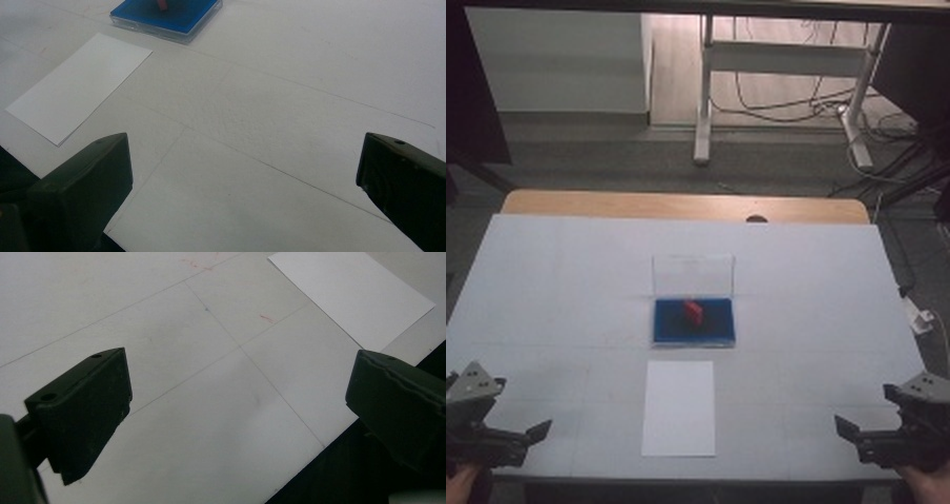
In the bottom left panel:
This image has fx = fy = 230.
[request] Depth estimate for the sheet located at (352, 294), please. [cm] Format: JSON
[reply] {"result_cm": 24}
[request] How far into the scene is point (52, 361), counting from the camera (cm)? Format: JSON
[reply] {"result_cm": 19}
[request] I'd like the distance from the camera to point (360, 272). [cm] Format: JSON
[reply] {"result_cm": 25}
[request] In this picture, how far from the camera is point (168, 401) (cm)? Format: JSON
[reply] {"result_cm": 18}
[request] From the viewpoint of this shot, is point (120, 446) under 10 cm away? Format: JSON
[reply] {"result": false}
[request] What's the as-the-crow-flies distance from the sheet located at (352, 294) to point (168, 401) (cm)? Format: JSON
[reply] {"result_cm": 21}
